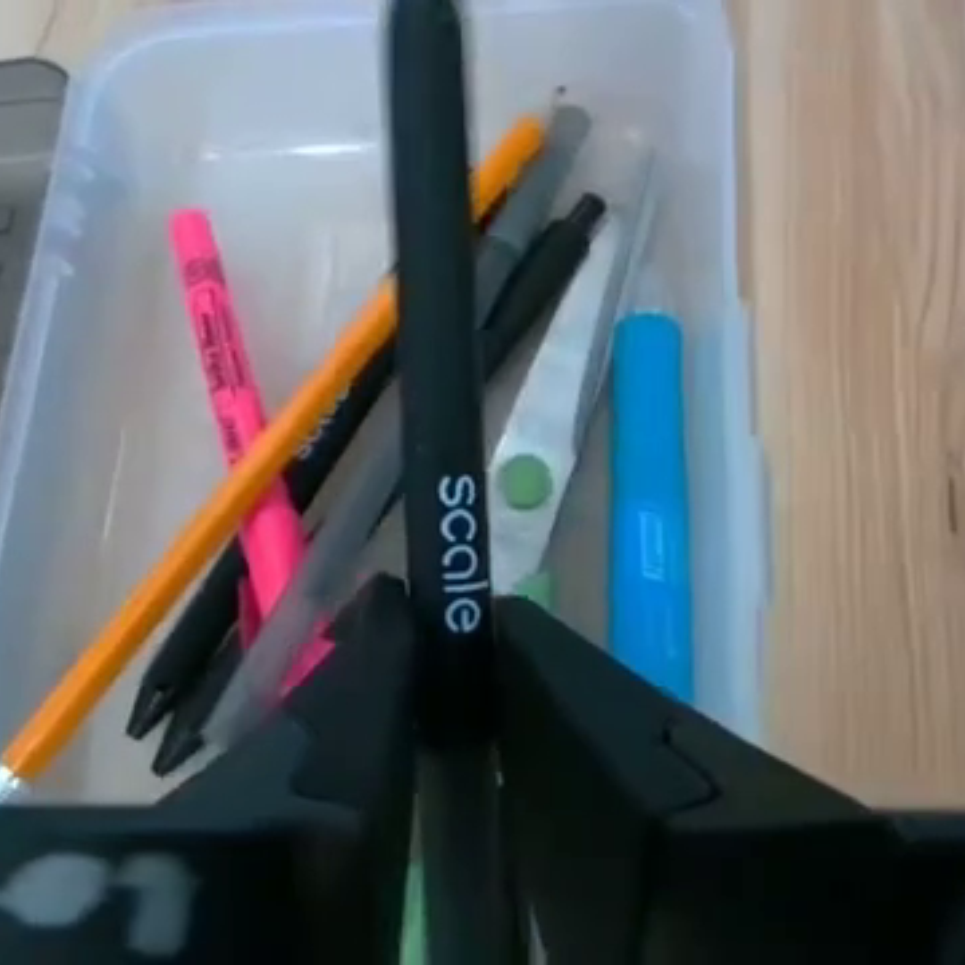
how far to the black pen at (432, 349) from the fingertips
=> My estimate: 0.038 m.
